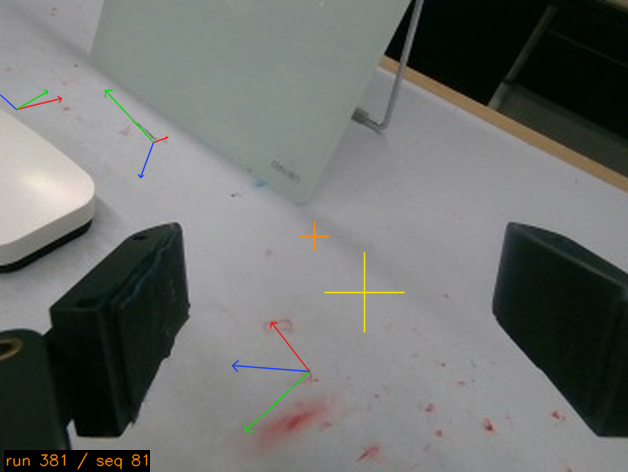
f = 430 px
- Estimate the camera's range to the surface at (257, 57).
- 25.9cm
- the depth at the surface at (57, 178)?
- 19.9cm
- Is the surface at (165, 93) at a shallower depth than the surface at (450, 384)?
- no
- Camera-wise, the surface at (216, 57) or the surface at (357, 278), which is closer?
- the surface at (357, 278)
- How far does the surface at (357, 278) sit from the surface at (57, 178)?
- 15.8cm
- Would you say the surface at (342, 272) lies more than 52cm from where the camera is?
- no
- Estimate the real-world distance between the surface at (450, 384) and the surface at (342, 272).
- 7.7cm
